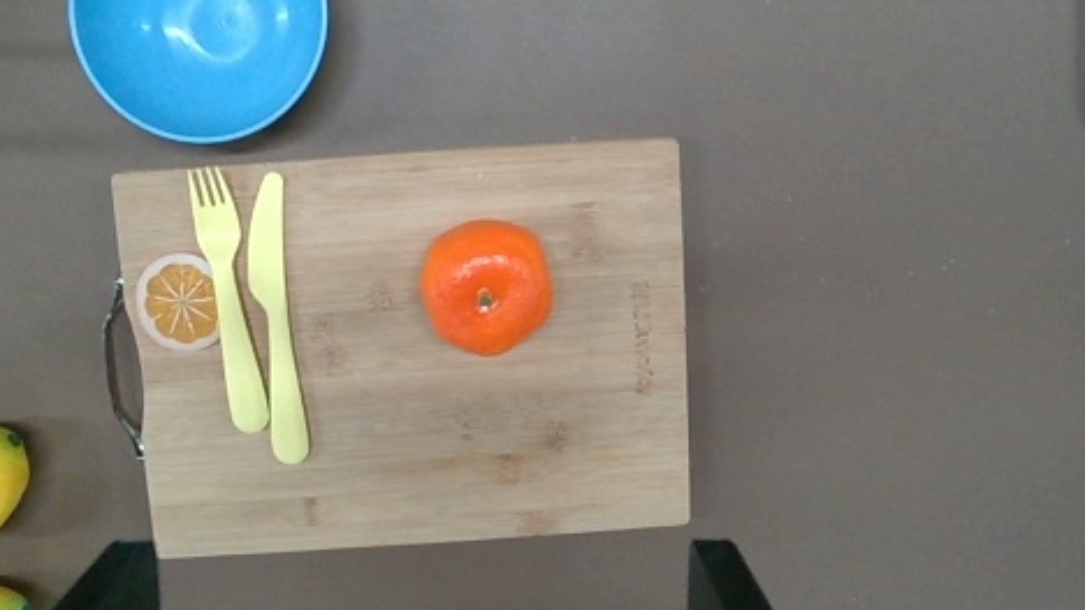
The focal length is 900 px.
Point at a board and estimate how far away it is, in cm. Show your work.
Location: (406, 444)
Endpoints: (143, 368), (684, 330)
Size in pixels = √((684 − 143)² + (368 − 330)²) = 542 px
Physical size ≈ 32.3 cm
Distance = focal length × physical size ÷ size in pixels = 900 × 32.3 ÷ 542 = 53.6 cm
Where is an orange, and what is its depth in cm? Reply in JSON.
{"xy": [488, 286], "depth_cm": 47.3}
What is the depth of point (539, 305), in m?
0.480
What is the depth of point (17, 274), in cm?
53.9
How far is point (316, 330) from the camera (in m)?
0.532
